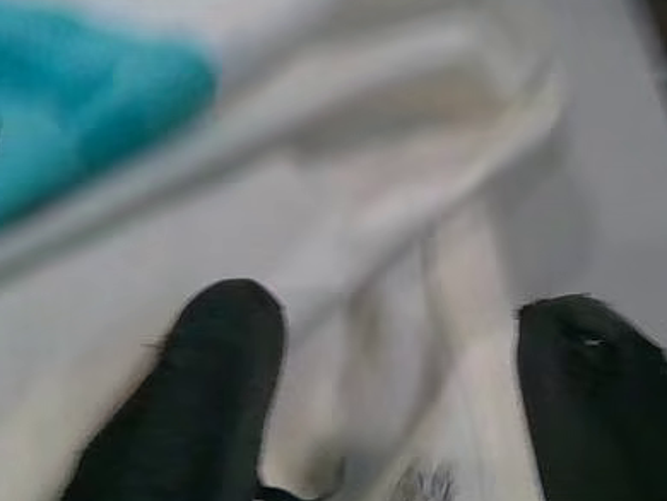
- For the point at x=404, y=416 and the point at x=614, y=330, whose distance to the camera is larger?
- the point at x=404, y=416
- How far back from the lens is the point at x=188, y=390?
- 0.074 m
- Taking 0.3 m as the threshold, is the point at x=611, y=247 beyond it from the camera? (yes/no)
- no
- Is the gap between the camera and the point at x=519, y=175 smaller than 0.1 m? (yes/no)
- no
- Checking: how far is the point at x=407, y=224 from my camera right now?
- 0.177 m
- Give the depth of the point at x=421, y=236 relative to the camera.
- 0.177 m
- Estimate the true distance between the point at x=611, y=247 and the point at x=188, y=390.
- 0.145 m
